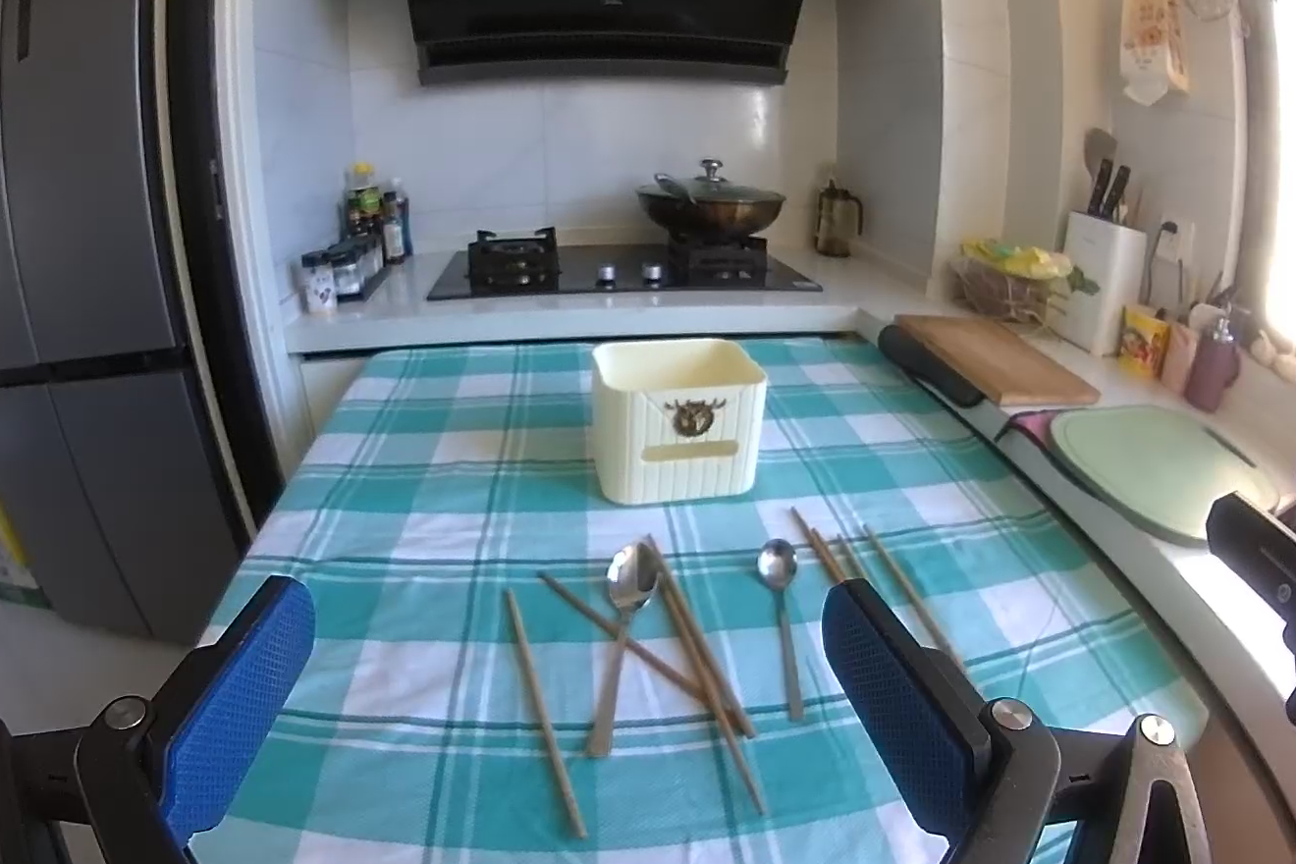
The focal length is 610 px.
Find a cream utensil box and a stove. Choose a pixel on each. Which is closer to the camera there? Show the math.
Cream utensil box: at (676, 410), depth: about 54.5 cm
Stove: at (497, 264), depth: about 117.8 cm
Comparison: 54.5 < 117.8
Closer: cream utensil box
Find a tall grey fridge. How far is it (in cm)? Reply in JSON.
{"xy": [98, 410], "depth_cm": 95.3}
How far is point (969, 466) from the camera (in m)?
0.612
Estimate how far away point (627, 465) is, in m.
0.570
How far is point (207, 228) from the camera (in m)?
0.814
